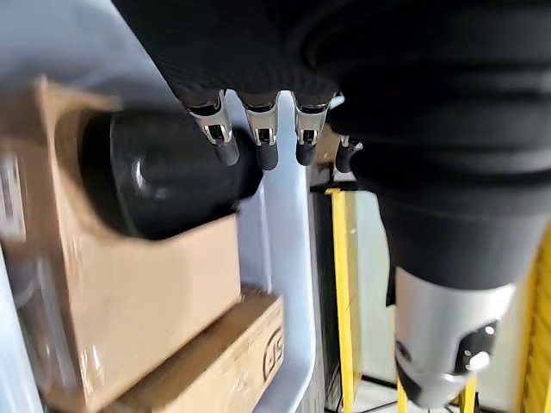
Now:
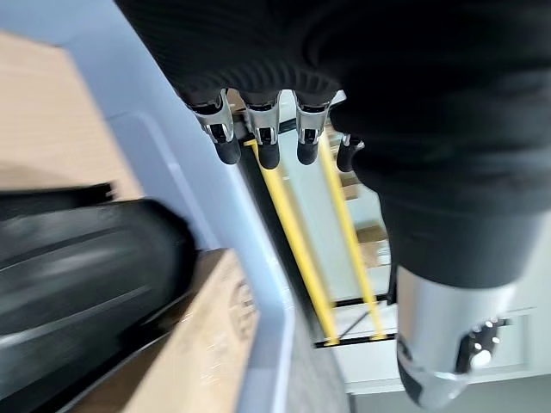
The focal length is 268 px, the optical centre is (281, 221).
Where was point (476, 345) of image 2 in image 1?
on the gripper
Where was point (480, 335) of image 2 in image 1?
on the gripper
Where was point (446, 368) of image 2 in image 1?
on the gripper
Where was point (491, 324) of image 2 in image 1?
on the gripper
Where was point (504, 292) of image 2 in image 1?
on the gripper
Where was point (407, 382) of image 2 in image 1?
on the gripper
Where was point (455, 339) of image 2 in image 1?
on the gripper
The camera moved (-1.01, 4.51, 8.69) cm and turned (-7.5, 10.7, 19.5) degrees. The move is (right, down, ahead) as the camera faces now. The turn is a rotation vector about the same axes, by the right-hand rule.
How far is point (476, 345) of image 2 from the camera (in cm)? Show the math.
In image 1: it moves with the camera, so can't triangulate
Depth by eye ≈ 6.8 cm
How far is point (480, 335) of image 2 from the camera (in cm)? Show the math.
In image 1: it moves with the camera, so can't triangulate
Depth by eye ≈ 6.7 cm
